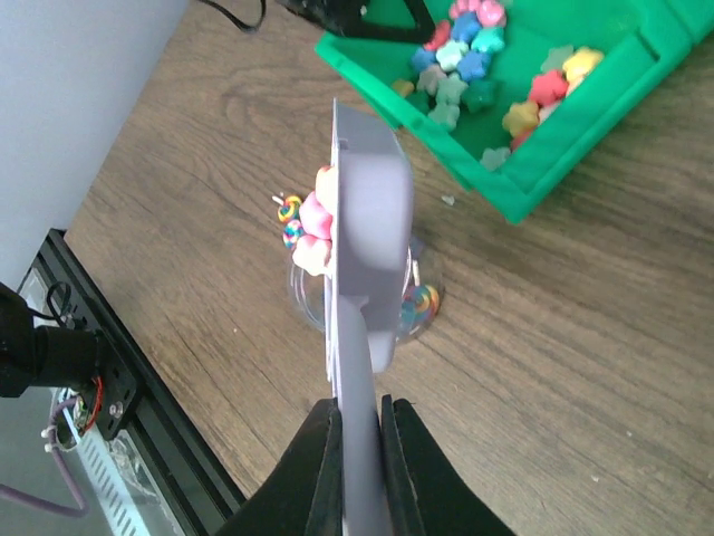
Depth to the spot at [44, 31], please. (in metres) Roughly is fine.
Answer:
0.57 m, roughly.
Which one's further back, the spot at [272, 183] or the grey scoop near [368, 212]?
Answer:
My answer is the spot at [272, 183].
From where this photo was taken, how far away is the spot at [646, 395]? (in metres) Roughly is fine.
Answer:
Roughly 0.21 m.
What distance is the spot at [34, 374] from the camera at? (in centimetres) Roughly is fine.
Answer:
I'd say 41 cm.
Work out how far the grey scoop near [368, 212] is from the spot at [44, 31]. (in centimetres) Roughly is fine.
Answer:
roughly 68 cm
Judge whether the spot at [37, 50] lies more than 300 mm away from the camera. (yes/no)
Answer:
yes
